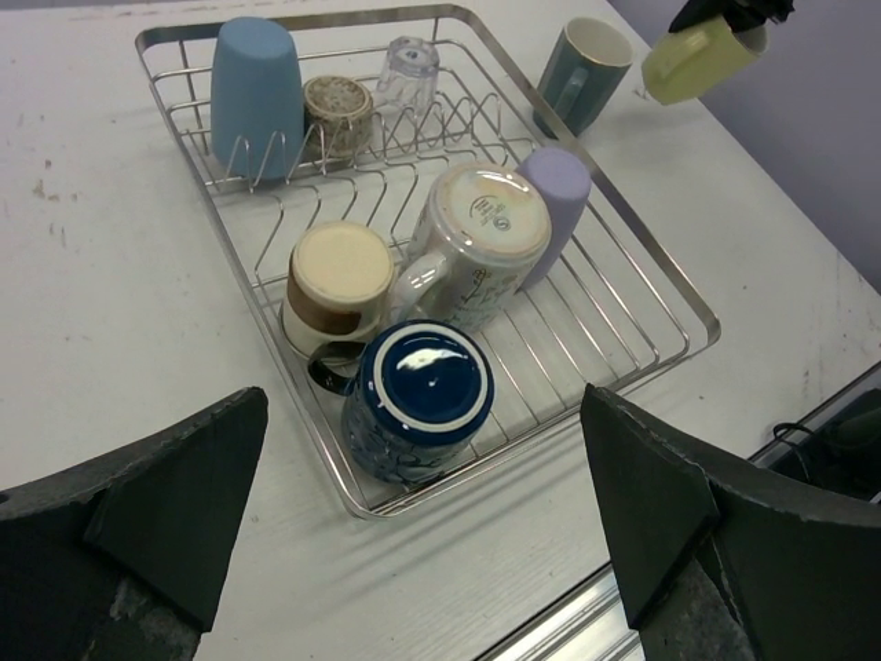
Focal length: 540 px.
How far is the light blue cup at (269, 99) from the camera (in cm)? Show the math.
Physical span: about 6.9 cm
Endpoints: (211, 99), (302, 99)
Apparent span = 302 - 211 = 91 px
Distance from the camera = focal length * physical span / apparent span = 540 * 6.9 / 91 = 40.9 cm
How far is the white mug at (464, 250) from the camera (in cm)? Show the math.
Physical span: about 8.0 cm
Endpoints: (415, 231), (525, 275)
Apparent span = sqrt((525 - 415)^2 + (275 - 231)^2) = 118 px
Distance from the camera = focal length * physical span / apparent span = 540 * 8.0 / 118 = 36.6 cm
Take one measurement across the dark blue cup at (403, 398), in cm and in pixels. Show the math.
Physical span: about 10.8 cm
Endpoints: (342, 430), (485, 358)
Apparent span = sqrt((485 - 342)^2 + (430 - 358)^2) = 160 px
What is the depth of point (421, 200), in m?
0.535
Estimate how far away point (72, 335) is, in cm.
38.5
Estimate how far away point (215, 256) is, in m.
0.445
